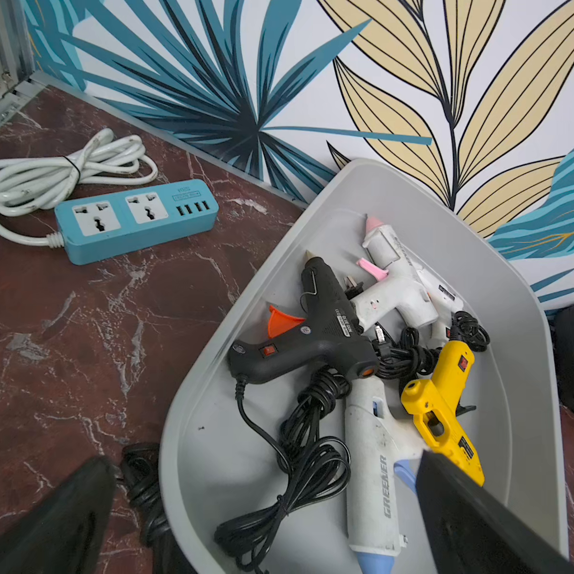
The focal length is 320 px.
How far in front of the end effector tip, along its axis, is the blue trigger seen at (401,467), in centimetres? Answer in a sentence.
The approach-axis offset between the TCP and the blue trigger seen at (401,467) is 14 cm.
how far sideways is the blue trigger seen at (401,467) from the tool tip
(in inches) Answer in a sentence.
Measured sideways from the fingers, the position of the blue trigger seen at (401,467) is 5 in to the right.
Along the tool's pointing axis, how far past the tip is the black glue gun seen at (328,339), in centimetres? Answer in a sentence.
In the pointing direction, the distance still to close between the jaws and the black glue gun seen at (328,339) is 19 cm.
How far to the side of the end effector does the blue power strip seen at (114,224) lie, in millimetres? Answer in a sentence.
To be in line with the blue power strip seen at (114,224), the fingertips should slide 146 mm to the left.
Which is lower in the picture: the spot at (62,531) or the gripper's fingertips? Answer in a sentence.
In the picture, the spot at (62,531) appears lower than the gripper's fingertips.
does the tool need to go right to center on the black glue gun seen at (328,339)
yes
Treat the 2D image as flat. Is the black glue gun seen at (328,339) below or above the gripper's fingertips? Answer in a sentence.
In the 2D image, the black glue gun seen at (328,339) is above the gripper's fingertips.
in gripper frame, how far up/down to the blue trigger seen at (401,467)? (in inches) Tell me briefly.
It's 8 in down.
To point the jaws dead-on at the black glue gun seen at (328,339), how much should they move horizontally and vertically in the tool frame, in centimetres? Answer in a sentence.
Move the gripper 6 cm to the right and 10 cm down.
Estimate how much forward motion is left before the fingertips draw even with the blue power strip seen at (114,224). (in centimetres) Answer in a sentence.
The forward offset of the blue power strip seen at (114,224) from the gripper's fingertips along the approach axis is 24 cm.
